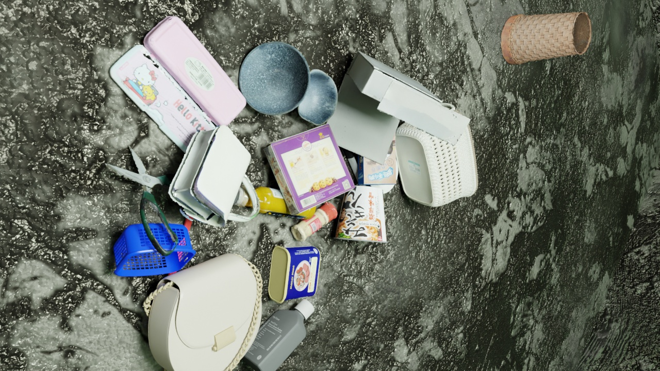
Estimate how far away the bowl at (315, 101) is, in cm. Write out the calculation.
Edge pixels: (327, 74), (310, 123)
Real size ≈ 10.7 cm
Size in the image = √((327 − 310)² + (123 − 74)²) = 52 px
Focal length ≈ 470 px
Distance = focal length × real size / size in the image = 470 × 10.7 / 52 = 96.7 cm
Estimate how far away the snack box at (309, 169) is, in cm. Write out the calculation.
Edge pixels: (294, 135), (322, 203)
Real size ≈ 14.9 cm
Size in the image = √((322 − 294)² + (203 − 135)²) = 74 px
Distance = focal length × real size / size in the image = 470 × 14.9 / 74 = 94.6 cm
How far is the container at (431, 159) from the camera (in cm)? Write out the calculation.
Edge pixels: (424, 131), (424, 205)
Real size ≈ 18.6 cm
Size in the image = 205 − 131 = 74 px
Distance = focal length × real size / size in the image = 470 × 18.6 / 74 = 118.1 cm
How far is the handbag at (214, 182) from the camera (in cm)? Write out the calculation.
Edge pixels: (220, 125), (219, 226)
Real size ≈ 17.6 cm
Size in the image = √((220 − 219)² + (226 − 125)²) = 101 px
Distance = focal length × real size / size in the image = 470 × 17.6 / 101 = 81.9 cm
